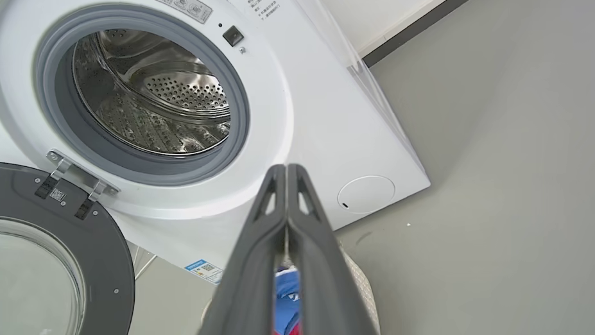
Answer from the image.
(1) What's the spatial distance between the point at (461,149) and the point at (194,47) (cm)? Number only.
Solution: 56.4
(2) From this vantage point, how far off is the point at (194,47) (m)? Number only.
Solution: 0.439
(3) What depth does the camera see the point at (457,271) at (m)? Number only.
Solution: 0.547
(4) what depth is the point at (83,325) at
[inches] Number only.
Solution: 20.9
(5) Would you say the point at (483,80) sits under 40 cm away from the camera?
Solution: no
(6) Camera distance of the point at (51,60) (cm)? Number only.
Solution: 44.0
